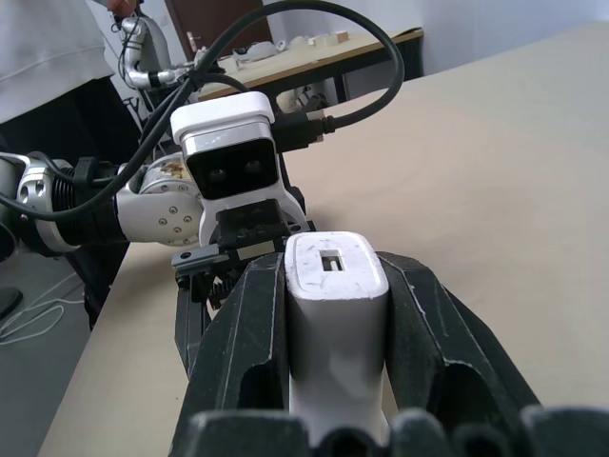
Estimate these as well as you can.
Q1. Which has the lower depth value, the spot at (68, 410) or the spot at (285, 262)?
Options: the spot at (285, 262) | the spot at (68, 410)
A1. the spot at (285, 262)

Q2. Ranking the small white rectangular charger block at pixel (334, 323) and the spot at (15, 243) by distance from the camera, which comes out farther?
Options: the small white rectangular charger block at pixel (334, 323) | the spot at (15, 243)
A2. the spot at (15, 243)

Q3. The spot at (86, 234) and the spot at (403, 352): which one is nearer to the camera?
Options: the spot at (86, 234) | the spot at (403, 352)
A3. the spot at (403, 352)

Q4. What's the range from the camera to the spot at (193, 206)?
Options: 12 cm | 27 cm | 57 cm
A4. 27 cm

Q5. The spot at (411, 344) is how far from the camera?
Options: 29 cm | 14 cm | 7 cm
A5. 7 cm

